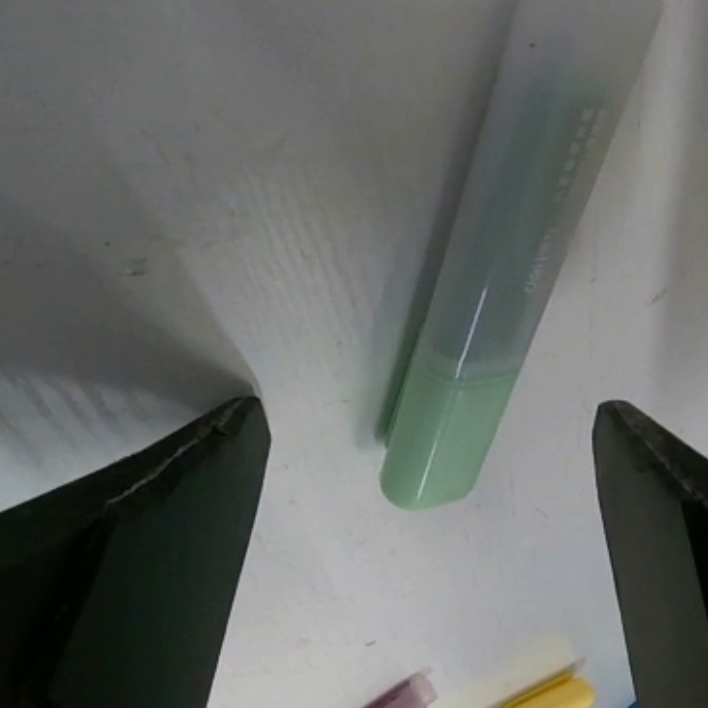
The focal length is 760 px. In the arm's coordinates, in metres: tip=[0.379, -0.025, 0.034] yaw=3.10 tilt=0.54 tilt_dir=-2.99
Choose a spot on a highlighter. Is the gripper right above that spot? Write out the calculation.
Highlighter: at (585, 20)
Where the gripper would land: (412, 390)
Offset right in the picture ≈ 0.037 m
Offset up in the picture ≈ 0.066 m
Picture right, in the arm's axes = (cos(yaw), sin(yaw)) = (cos(3.10), sin(3.10)) = (-0.999, 0.042)
Picture up, in the arm's axes = (-sin(yaw), cos(yaw)) = (-0.042, -0.999)
Move = offset right * picture right + offset up * picture up = 0.037 * (-0.999, 0.042) + 0.066 * (-0.042, -0.999) = (-0.040, -0.064) m
Goal = tip + move = (0.379, -0.025) + (-0.040, -0.064) = (0.339, -0.089) m
Distance to move = sqrt((-0.040)^2 + (-0.064)^2) = 0.075 m
Lined up (within 0.02 m)? 0.075 >= 0.02, so no
